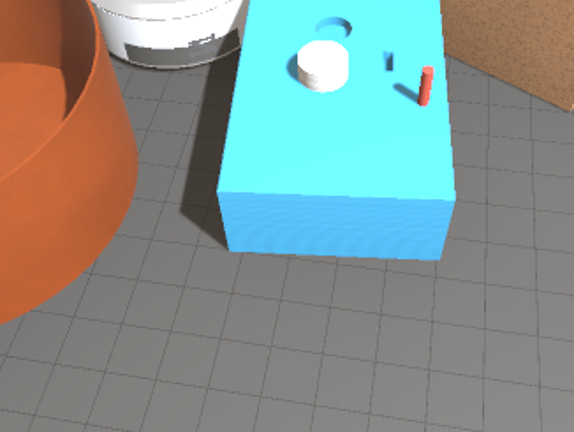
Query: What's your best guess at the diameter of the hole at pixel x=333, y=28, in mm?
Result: 14
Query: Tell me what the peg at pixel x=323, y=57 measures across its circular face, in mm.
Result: 18
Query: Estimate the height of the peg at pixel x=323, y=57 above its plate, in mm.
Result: 8
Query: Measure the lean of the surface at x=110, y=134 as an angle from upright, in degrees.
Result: 0
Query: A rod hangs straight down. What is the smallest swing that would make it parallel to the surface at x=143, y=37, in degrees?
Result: 0
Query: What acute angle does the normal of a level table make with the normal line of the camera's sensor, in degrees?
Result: 35
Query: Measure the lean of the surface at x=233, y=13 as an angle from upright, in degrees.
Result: 0
